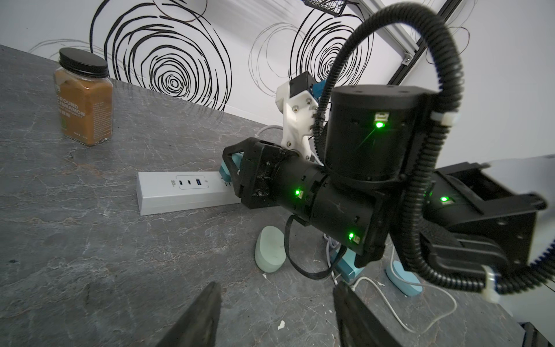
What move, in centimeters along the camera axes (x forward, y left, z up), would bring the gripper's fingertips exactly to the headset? (16.1, 0.7, -4.4)
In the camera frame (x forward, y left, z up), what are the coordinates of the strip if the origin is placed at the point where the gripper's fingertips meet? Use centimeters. (15.4, 12.3, 3.0)
